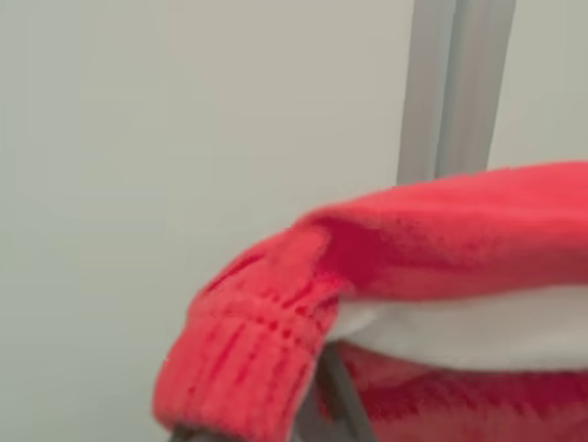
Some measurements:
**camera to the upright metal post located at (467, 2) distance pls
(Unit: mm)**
About 417 mm from the camera.

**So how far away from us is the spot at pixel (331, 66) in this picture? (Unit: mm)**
It's 398 mm away.

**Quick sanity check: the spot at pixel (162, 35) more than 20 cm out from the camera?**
yes

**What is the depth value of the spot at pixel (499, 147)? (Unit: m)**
Somewhere near 0.466 m.

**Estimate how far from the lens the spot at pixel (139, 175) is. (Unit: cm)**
I'd say 38.1 cm.

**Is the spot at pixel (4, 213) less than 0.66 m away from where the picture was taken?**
yes

